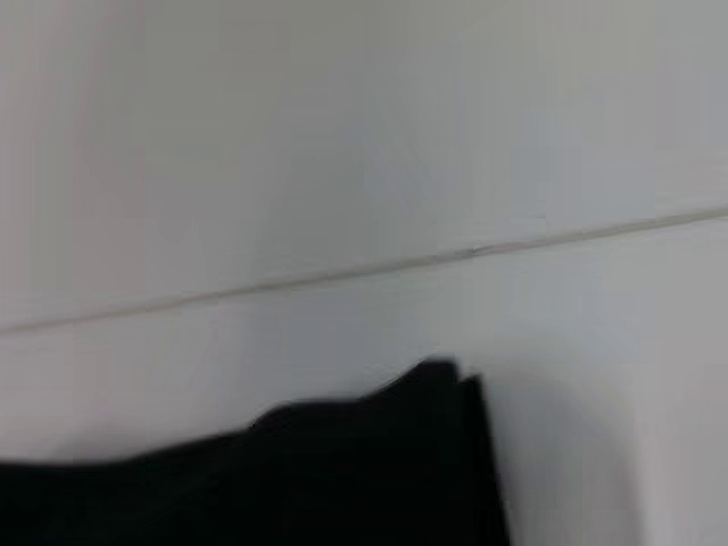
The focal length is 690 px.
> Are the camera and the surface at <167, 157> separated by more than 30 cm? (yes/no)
Yes
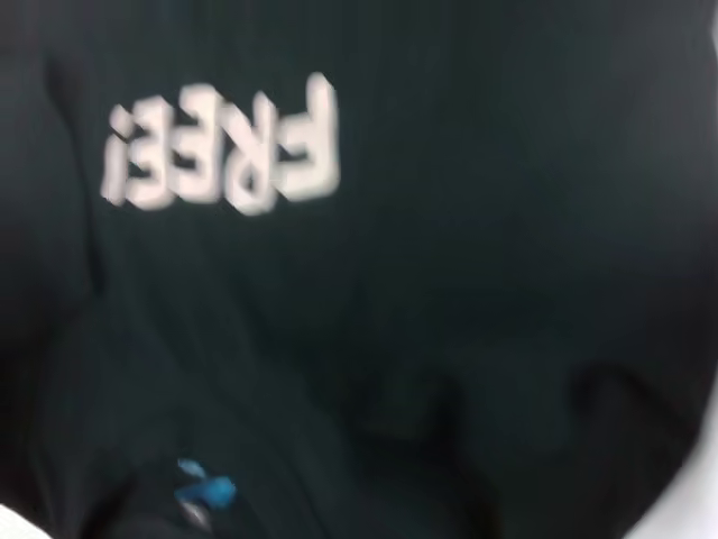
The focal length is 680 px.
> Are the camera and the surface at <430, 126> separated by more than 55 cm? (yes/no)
No
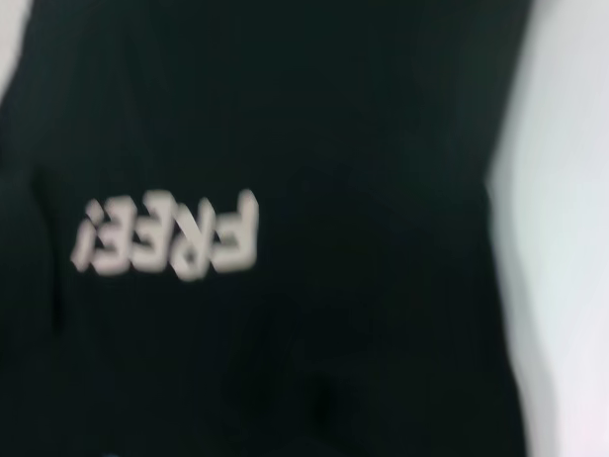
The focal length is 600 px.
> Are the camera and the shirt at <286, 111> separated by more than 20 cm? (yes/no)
Yes
